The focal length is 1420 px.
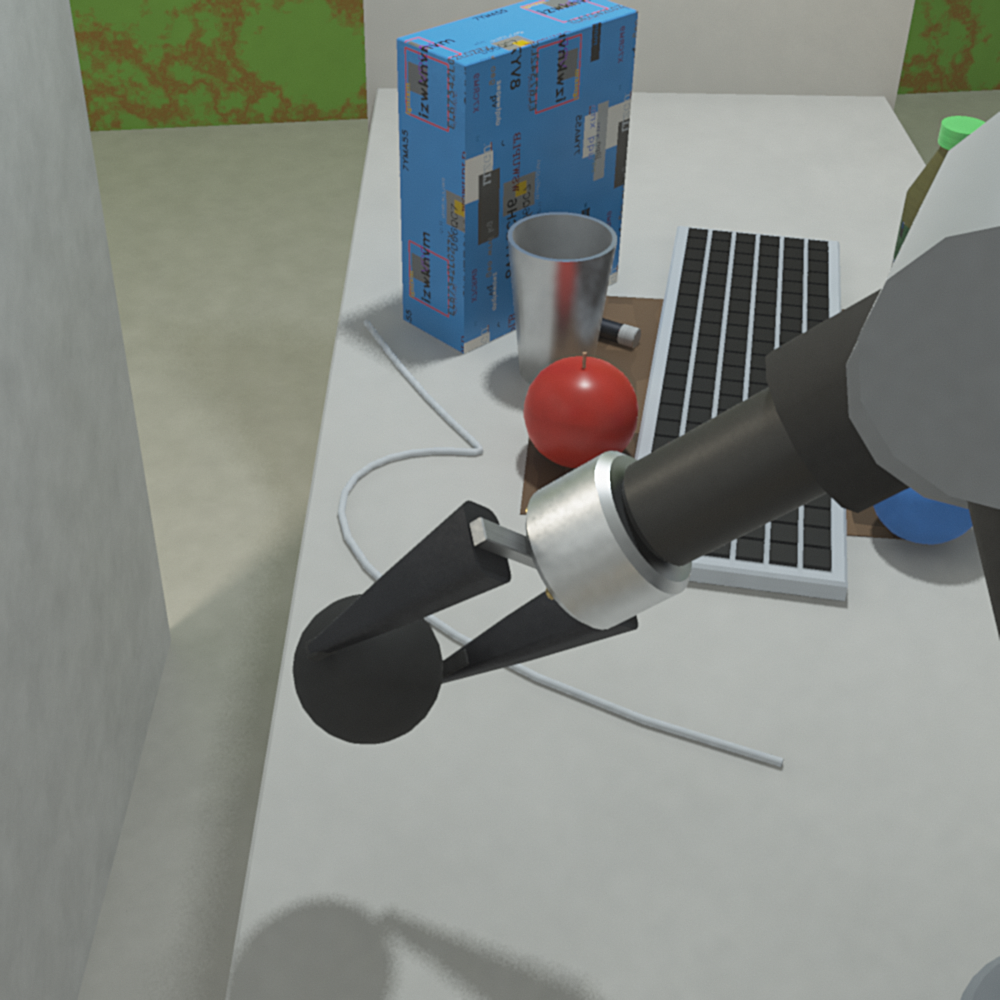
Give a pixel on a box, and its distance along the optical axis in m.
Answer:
(505, 149), 0.947 m

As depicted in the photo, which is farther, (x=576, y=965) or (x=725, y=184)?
(x=725, y=184)

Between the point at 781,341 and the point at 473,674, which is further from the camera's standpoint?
the point at 781,341

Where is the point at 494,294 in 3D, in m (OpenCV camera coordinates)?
(-0.004, -0.145, 1.006)

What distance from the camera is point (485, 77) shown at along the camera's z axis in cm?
90.3

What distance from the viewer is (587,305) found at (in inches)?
36.71

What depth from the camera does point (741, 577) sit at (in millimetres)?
806

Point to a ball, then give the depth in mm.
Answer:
(369,680), 562 mm

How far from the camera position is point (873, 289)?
1.102m

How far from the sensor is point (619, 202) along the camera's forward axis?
1.060 m

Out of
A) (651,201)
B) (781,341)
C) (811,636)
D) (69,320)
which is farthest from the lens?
(69,320)

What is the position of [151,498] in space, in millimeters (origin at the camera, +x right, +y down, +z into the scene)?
(-523, -2, 2136)

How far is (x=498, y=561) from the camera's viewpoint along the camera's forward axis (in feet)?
1.684

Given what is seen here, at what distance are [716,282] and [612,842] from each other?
531 millimetres

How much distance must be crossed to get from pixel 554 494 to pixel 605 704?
237 millimetres

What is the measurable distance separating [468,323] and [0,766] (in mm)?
572

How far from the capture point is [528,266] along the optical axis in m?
0.916

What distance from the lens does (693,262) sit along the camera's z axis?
1.096 meters

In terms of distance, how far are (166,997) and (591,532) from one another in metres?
1.140
